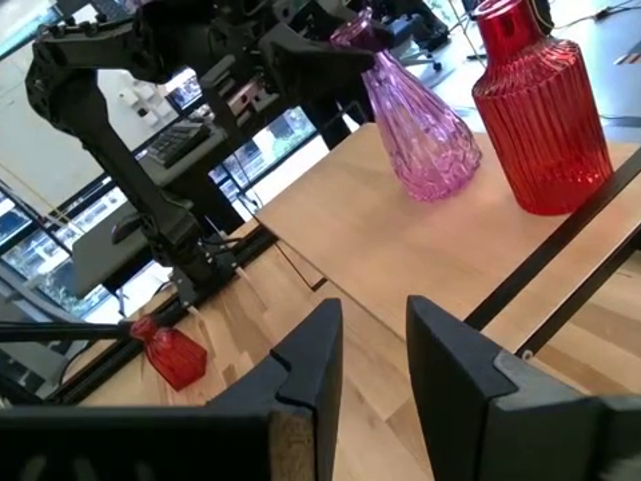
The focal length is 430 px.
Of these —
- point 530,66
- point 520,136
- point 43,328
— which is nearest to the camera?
point 530,66

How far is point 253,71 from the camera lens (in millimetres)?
321

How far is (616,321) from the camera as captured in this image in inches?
13.60

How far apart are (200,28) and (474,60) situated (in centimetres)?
333.2

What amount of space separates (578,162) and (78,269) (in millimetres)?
1287

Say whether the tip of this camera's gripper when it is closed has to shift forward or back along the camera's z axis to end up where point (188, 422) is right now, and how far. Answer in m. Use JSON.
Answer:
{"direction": "back", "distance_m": 0.074}

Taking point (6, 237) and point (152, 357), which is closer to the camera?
point (152, 357)

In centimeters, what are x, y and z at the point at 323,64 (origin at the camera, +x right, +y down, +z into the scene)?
(0.3, -12.5, 30.8)

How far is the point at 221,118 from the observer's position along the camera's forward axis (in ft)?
1.01

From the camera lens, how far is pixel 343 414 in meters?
0.43

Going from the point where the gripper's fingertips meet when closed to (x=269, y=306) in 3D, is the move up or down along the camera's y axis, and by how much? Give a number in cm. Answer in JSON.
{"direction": "down", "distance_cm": 8.2}

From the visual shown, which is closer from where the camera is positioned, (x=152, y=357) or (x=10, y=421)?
(x=10, y=421)

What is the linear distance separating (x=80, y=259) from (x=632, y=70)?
257.2 cm

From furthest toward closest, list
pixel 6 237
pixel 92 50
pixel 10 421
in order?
pixel 6 237 > pixel 92 50 > pixel 10 421

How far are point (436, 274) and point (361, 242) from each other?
0.314 ft

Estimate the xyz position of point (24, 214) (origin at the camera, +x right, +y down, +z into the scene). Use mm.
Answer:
(-2012, -177, 2982)

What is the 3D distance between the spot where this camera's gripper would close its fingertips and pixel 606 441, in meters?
0.07

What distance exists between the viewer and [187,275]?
787 mm

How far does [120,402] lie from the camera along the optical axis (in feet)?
2.27

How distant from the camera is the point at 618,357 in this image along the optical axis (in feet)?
1.06

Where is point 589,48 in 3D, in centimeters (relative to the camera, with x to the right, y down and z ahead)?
(159.4, -113.6, 249.2)

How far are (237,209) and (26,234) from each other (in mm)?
2577

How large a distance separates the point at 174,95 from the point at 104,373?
2.54 meters

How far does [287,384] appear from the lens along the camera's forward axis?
6.3 cm

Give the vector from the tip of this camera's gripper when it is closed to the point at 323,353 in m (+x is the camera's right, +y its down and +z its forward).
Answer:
(-0.013, 0.000, -0.035)

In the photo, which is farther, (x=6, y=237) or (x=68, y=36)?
(x=6, y=237)

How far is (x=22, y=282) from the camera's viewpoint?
83.73 inches
